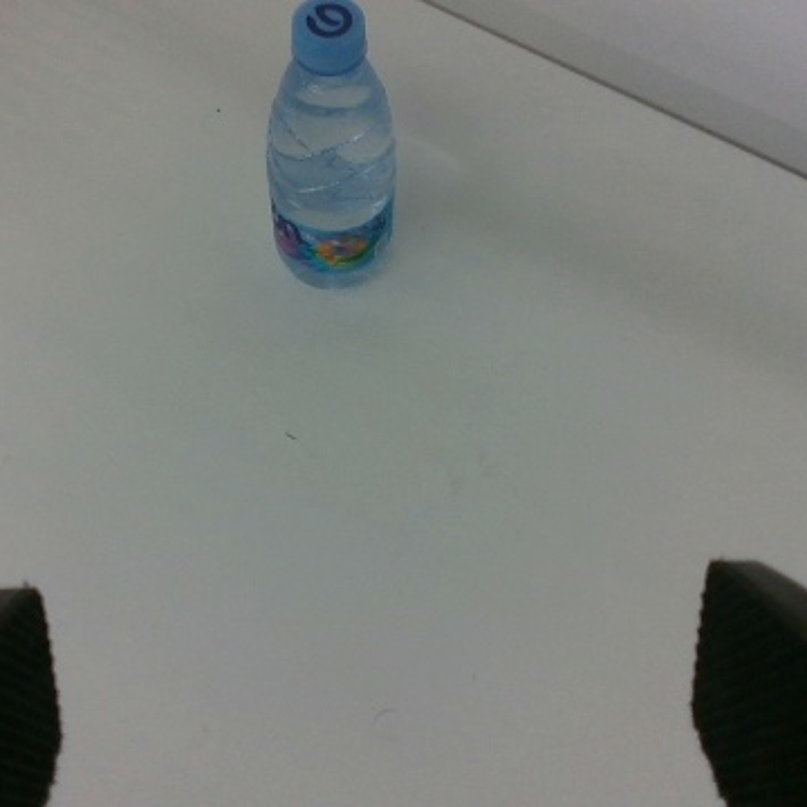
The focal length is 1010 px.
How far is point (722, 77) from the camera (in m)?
0.635
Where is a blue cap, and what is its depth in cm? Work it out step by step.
Position in the image: (344, 45)
Edge pixels: (292, 36), (364, 36)
Apparent size = 364 - 292 = 72 px
Actual size ~ 3.1 cm
Distance from the camera = focal length * actual size / apparent size = 1010 * 3.1 / 72 = 43.5 cm
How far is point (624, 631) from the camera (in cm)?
48.1
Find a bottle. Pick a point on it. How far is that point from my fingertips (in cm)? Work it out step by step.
Where the fingertips would meet: at (382, 682), depth ~ 11.9 cm
Bottle: at (328, 133), depth ~ 47.4 cm
Ahead = object depth - fingertip depth = 47.4 - 11.9 = 35.5 cm
Right of the fingertips ~ -0.3 cm
Down from the fingertips ~ -16.1 cm
Total distance = sqrt(ahead**2 + right**2 + down**2) = sqrt(35.5**2 + (-0.3)**2 + (-16.1)**2) = 39.0 cm
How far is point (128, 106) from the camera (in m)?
0.626
